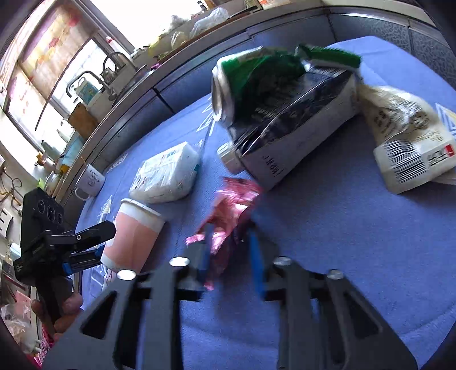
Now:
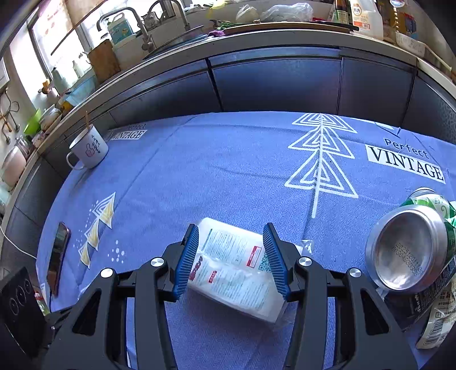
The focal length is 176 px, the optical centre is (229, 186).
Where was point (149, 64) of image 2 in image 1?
[114, 109]
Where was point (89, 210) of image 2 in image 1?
[97, 216]
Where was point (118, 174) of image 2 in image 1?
[112, 185]
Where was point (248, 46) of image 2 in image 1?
[176, 66]
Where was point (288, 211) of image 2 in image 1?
[197, 141]
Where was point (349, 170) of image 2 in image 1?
hidden
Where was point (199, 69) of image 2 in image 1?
[151, 97]
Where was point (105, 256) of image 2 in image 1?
hidden
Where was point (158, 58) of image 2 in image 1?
[120, 102]
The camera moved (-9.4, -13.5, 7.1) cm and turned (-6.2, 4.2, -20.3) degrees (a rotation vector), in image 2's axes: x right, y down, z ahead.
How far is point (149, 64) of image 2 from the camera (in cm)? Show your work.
In image 1: (114, 109)
Lens distortion: too large to triangulate
Estimated depth ~ 35.6 cm
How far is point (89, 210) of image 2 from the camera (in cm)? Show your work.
In image 1: (97, 216)
Lens distortion: too large to triangulate
Estimated depth ~ 26.2 cm
